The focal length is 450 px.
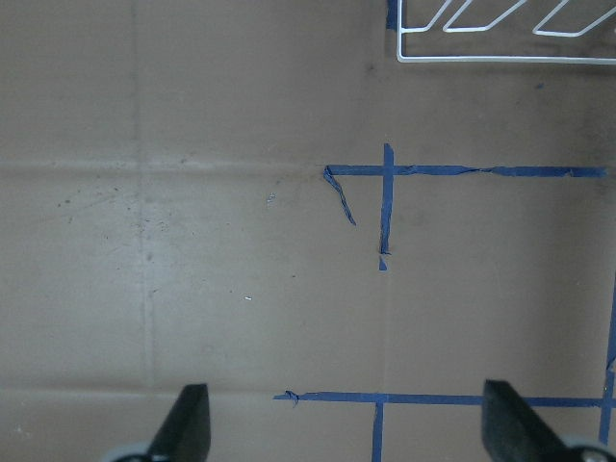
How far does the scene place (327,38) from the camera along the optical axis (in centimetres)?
43.5

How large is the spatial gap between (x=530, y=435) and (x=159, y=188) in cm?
41.5

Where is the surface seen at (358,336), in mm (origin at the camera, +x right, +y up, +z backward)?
(51, -111, -470)

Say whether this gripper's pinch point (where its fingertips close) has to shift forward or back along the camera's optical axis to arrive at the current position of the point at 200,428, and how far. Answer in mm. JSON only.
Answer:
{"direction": "back", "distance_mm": 25}

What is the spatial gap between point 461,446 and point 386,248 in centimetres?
23.2

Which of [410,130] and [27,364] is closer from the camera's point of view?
[410,130]

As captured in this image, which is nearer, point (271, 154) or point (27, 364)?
point (271, 154)

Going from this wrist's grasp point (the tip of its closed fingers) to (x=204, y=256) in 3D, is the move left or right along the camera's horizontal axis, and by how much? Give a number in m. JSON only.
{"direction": "left", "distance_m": 0.121}

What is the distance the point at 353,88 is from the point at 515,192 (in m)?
0.191

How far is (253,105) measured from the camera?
0.445 metres

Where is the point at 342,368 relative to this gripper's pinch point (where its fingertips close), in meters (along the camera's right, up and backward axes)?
(0.022, -0.088, -0.315)

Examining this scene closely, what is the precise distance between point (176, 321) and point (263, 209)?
15.2cm

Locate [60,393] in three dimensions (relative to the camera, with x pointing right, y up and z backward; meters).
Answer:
(-0.274, -0.178, -0.489)

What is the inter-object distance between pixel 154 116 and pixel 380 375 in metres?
0.355

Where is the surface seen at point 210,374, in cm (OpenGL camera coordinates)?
(-10.7, -15.5, -48.1)

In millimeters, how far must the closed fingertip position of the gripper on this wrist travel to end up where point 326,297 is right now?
306

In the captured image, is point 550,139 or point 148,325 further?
point 148,325

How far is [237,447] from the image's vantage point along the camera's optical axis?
0.490 m

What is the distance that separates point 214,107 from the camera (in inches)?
17.57

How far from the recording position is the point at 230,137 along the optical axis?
449mm

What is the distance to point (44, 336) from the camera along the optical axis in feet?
1.580

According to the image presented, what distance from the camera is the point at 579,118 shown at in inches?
17.17

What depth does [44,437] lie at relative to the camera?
0.497 m

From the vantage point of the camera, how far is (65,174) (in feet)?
1.506

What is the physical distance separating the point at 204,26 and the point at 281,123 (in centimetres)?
12.0
